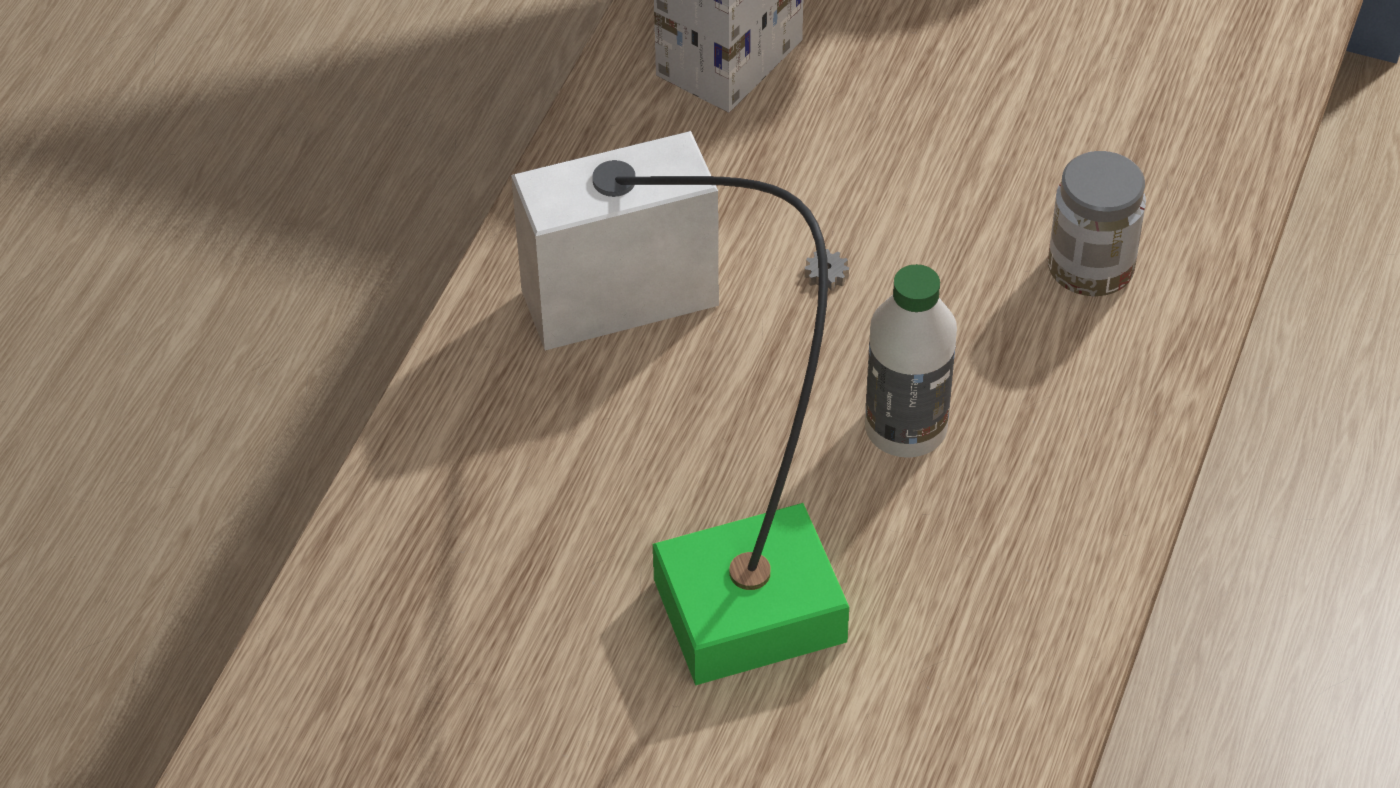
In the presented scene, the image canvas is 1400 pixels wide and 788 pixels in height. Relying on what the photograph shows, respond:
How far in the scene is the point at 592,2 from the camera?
311.9cm

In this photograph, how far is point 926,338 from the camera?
1.85 m

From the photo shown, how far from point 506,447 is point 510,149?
3.525 ft

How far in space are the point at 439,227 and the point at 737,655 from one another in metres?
1.19

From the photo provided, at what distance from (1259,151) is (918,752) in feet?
1.93

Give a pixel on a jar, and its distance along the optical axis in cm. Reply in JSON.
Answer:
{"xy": [1097, 223], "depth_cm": 196.8}

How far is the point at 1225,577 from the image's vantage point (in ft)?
8.63

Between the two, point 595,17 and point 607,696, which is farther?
point 595,17

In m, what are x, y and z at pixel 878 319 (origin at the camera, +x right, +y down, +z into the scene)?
(0.117, -0.049, 1.870)

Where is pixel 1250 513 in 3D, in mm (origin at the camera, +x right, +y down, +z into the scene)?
(517, 112, 2675)

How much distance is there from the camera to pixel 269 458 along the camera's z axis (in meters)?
2.73

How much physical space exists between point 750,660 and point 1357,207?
1.32 m

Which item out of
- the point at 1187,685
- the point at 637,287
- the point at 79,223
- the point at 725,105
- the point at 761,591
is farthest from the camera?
the point at 79,223

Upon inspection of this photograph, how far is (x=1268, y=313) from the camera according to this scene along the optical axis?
111.40 inches

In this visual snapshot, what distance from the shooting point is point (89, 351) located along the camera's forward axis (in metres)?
2.81

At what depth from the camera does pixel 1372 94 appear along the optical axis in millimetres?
3019

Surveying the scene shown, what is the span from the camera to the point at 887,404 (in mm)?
1903

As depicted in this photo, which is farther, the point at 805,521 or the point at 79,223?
the point at 79,223
